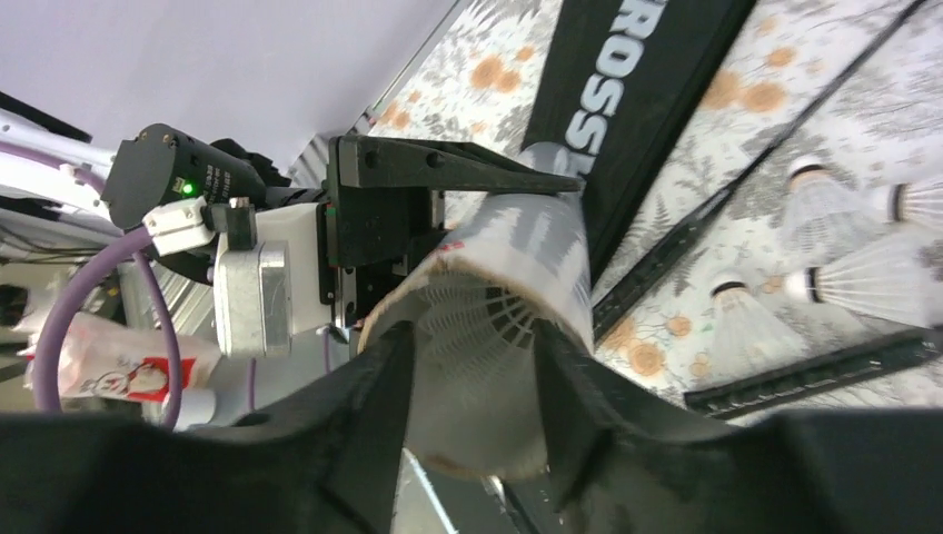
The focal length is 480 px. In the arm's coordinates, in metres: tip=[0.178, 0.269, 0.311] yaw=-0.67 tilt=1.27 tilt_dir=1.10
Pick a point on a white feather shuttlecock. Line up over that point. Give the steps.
White feather shuttlecock: pixel (757, 345)
Spot straight below the gripper: (524, 347)
Gap right in the image ~ 0.060 m
Gap up in the image ~ 0.036 m
Image right, in the arm's axes = (cos(yaw), sin(yaw)) = (cos(-0.67), sin(-0.67)) = (0.784, -0.621)
Image up, in the arm's axes = (-sin(yaw), cos(yaw)) = (0.621, 0.784)
Move = gap right * image right + gap up * image up = 0.060 * (0.784, -0.621) + 0.036 * (0.621, 0.784) = (0.069, -0.009) m
Goal = tip + move = (0.178, 0.269) + (0.069, -0.009) = (0.247, 0.260) m
Length of the move = sqrt(0.069**2 + (-0.009)**2) = 0.070 m
Lined up before the move (within 0.02 m)? 0.070 >= 0.02, so no
